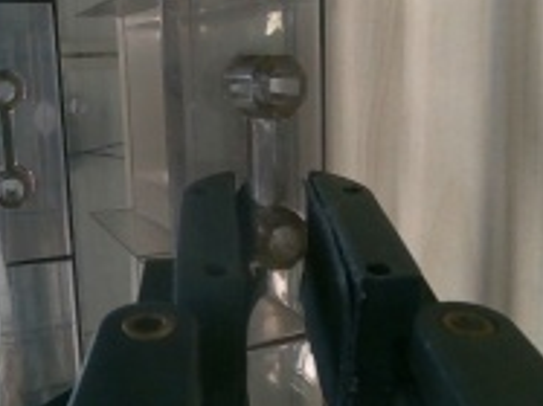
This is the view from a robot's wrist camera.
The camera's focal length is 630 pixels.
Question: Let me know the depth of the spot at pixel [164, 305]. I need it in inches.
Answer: 3.0 in.

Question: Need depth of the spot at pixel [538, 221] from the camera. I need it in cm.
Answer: 11.5 cm.

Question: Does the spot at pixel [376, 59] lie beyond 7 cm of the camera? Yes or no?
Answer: Yes.

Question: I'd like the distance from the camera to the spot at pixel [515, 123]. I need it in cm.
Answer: 11.7 cm.

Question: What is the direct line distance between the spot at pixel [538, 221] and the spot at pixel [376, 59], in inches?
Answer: 2.3 in.

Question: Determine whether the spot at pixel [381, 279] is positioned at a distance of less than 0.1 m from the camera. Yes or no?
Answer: Yes.

